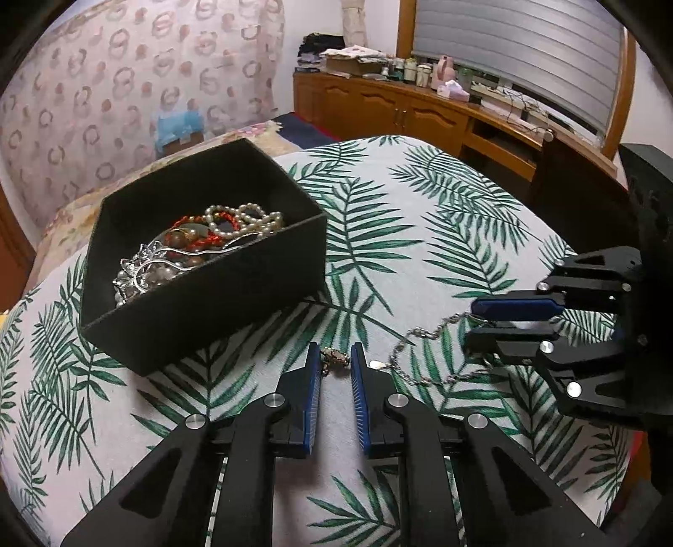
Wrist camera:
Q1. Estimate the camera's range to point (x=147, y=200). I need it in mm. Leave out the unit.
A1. 152

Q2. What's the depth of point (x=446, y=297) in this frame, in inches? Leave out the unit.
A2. 6.2

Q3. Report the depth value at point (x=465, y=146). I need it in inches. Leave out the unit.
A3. 39.1

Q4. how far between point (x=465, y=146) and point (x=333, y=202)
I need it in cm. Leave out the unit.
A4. 116.3

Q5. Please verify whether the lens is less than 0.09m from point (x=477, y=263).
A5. no

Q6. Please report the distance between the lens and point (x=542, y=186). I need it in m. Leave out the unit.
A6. 0.541

